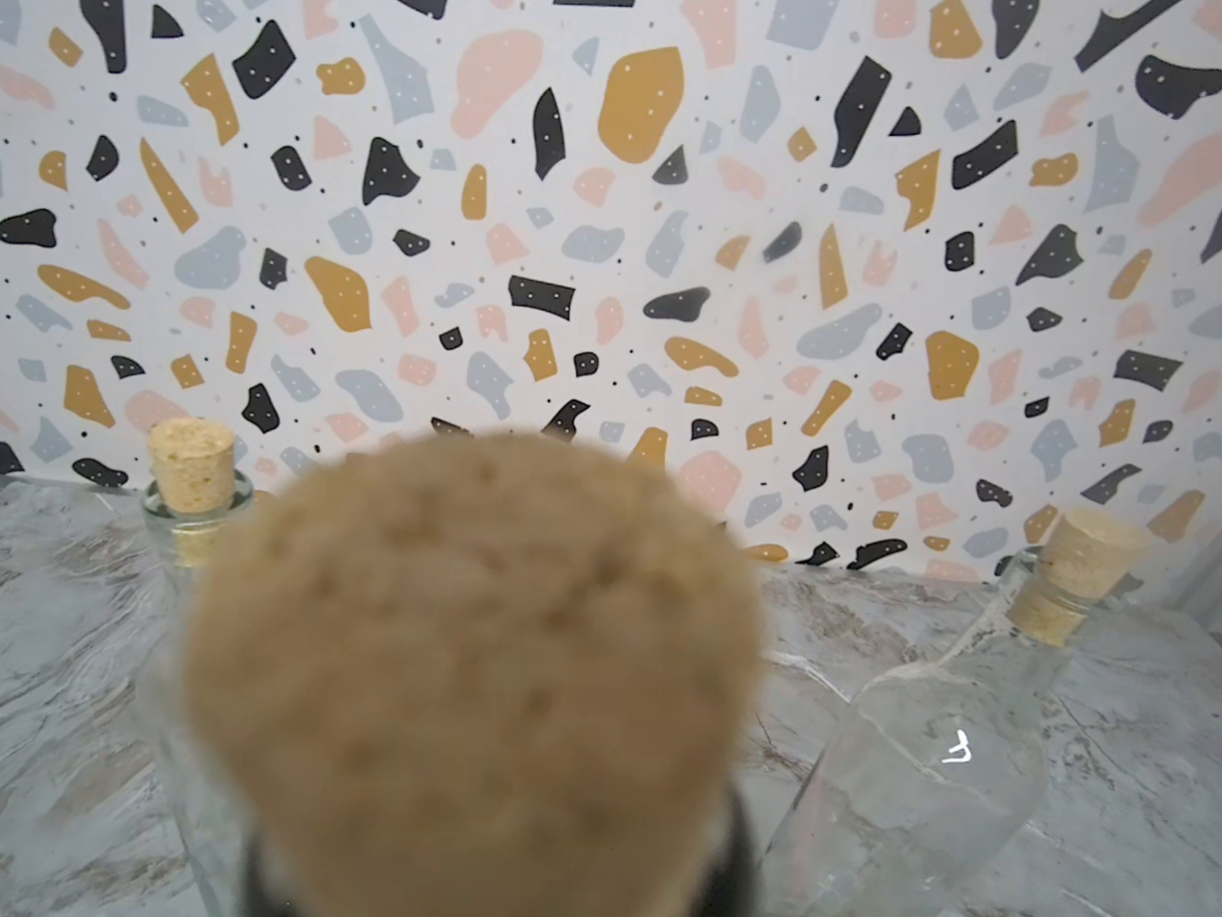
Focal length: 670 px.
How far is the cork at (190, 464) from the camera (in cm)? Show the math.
Physical span ≈ 2.4 cm
Edge pixels: (190, 417), (190, 513)
Span in pixels = 513 − 417 = 96 px
Depth = focal length × physical span / span in pixels = 670 × 2.4 / 96 = 16.8 cm
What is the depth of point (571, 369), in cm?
56.3
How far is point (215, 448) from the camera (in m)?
0.177
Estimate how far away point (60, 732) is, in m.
0.416
